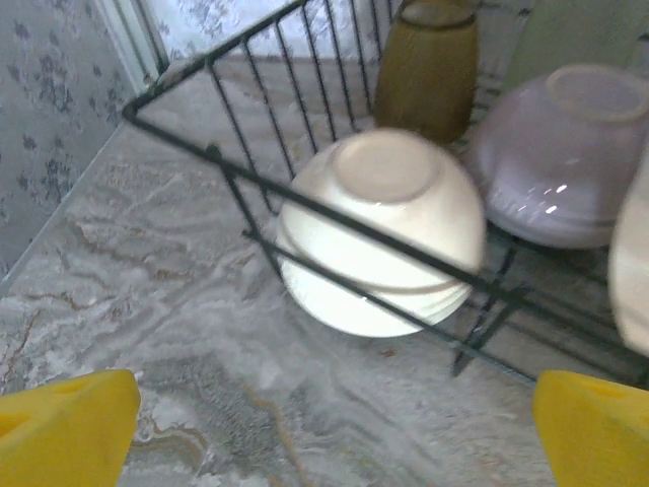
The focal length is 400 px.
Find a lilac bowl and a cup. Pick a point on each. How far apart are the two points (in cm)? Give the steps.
Lilac bowl: at (563, 152), depth: about 20.5 cm
Cup: at (426, 66), depth: about 25.8 cm
Gap across the image: about 9.0 cm
Depth gap = 25.8 - 20.5 = 5.3 cm
Distance = sqrt(gap across the image^2 + depth gap^2) = sqrt(9.0^2 + 5.3^2) = 10.4 cm
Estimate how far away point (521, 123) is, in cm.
22.0
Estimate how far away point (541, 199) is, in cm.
21.3
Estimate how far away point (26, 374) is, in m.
0.219
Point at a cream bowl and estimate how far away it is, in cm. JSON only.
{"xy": [365, 258], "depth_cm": 17.1}
